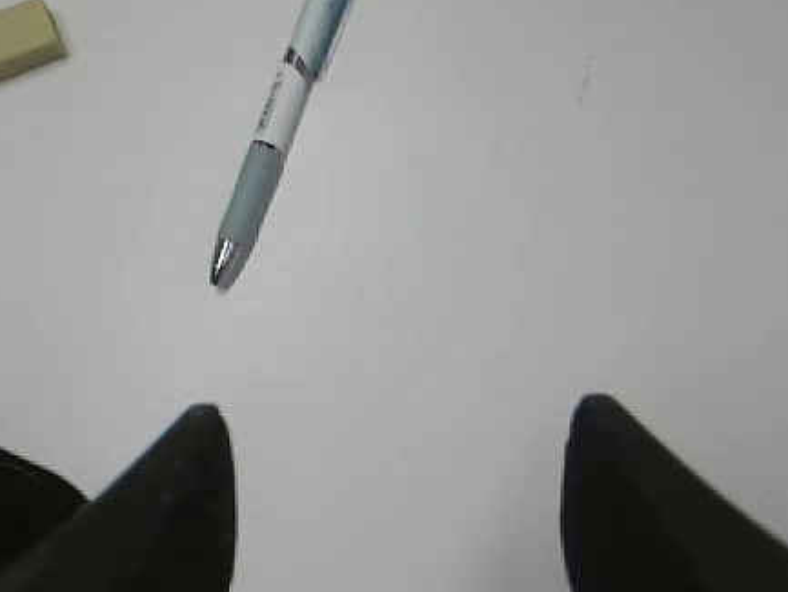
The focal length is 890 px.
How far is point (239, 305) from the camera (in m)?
0.313
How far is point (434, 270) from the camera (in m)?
0.317
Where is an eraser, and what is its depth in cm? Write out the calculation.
Location: (13, 40)
Endpoints: (2, 10), (25, 72)
Size in the image = √((25 - 2)² + (72 - 10)²) = 66 px
Physical size ≈ 2.3 cm
Distance = focal length · physical size / size in the image = 890 · 2.3 / 66 = 31.0 cm
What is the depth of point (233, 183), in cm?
32.6
